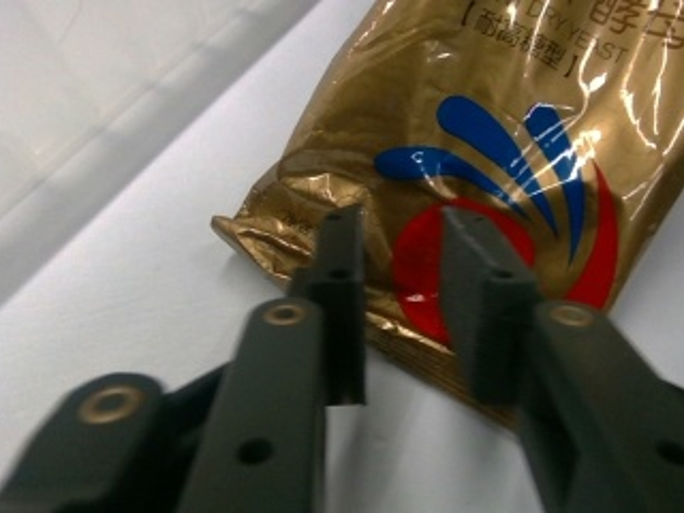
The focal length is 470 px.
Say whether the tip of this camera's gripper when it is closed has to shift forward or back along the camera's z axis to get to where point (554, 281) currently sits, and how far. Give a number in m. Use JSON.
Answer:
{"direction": "back", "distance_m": 0.018}

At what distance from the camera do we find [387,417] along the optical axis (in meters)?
0.10

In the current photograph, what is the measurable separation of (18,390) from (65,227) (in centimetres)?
4.7

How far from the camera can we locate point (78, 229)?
0.451ft

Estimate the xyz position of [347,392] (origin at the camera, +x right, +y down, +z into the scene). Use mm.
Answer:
(1, 24, 82)

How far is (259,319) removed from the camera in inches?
2.78

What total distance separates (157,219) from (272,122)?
0.158 feet

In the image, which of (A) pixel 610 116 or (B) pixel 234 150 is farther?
(B) pixel 234 150

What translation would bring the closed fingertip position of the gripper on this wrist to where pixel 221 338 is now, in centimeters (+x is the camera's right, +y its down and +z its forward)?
(-4.7, 1.8, 0.6)

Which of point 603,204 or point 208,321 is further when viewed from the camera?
point 208,321

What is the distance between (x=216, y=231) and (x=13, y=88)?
0.210 ft

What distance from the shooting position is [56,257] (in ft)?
0.44

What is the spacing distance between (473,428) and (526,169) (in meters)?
0.06

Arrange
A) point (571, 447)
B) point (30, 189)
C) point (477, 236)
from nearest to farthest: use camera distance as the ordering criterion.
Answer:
point (571, 447), point (477, 236), point (30, 189)

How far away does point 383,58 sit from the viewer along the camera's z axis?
0.10 m

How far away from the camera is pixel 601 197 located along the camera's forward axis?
0.300 feet

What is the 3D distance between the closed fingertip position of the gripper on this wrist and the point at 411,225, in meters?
0.01

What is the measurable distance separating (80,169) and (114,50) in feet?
0.13

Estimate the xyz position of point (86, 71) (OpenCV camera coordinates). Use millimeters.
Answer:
(-75, -55, 141)

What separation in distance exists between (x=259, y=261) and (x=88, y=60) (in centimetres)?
8.7

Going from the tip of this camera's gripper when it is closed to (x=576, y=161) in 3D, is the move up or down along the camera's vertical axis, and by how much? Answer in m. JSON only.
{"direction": "up", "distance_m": 0.022}

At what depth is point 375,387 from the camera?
0.11 m

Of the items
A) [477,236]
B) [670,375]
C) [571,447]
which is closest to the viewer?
[571,447]

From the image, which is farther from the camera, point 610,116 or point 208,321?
point 208,321

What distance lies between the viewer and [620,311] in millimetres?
113

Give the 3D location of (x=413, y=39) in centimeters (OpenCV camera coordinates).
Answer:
(1.6, -4.7, 10.0)

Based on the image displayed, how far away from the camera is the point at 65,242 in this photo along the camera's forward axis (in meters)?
0.14
